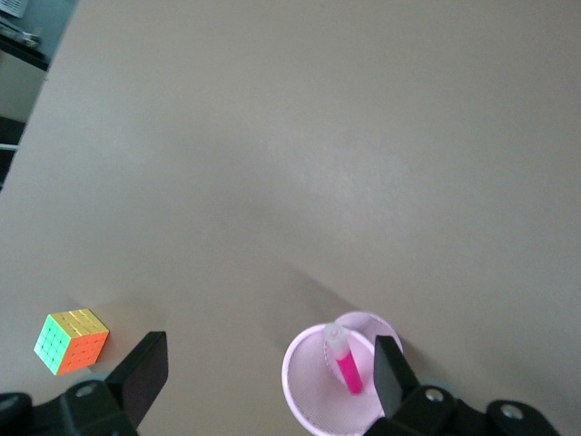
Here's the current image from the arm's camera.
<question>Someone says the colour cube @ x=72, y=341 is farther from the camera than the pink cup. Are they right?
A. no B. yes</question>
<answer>B.</answer>
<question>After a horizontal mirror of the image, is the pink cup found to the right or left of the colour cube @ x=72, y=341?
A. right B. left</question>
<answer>B.</answer>
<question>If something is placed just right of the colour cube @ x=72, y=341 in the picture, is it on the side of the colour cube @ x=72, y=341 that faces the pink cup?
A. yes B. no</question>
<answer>A.</answer>
